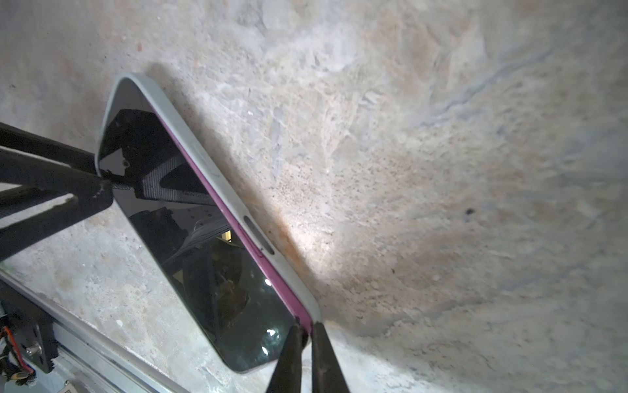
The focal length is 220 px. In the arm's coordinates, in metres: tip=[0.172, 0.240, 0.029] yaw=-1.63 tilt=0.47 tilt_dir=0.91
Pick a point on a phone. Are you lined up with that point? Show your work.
Phone: at (243, 292)
Going straight down, the gripper lands at: (314, 312)
Error right in the picture ≈ -0.035 m
Error up in the picture ≈ 0.008 m
Picture right, in the arm's axes = (cos(yaw), sin(yaw)) = (cos(-1.63), sin(-1.63)) = (-0.059, -0.998)
Picture up, in the arm's axes = (-sin(yaw), cos(yaw)) = (0.998, -0.059)
Move = error right × picture right + error up × picture up = -0.035 × (-0.059, -0.998) + 0.008 × (0.998, -0.059) = (0.010, 0.034) m
Goal = tip + move = (0.172, 0.240) + (0.010, 0.034) = (0.182, 0.274) m
Distance to move = √(0.010² + 0.034²) = 0.035 m
Lined up (within 0.02 m)? 0.035 ≥ 0.02, so no
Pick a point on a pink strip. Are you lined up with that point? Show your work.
Pink strip: at (291, 300)
Going straight down, the gripper lands at: (314, 312)
Error right in the picture ≈ -0.005 m
Error up in the picture ≈ 0.014 m
Picture right, in the arm's axes = (cos(yaw), sin(yaw)) = (cos(-1.63), sin(-1.63)) = (-0.059, -0.998)
Picture up, in the arm's axes = (-sin(yaw), cos(yaw)) = (0.998, -0.059)
Move = error right × picture right + error up × picture up = -0.005 × (-0.059, -0.998) + 0.014 × (0.998, -0.059) = (0.014, 0.004) m
Goal = tip + move = (0.172, 0.240) + (0.014, 0.004) = (0.186, 0.244) m
Distance to move = √(0.014² + 0.004²) = 0.015 m
Lined up (within 0.02 m)? 0.015 < 0.02, so yes
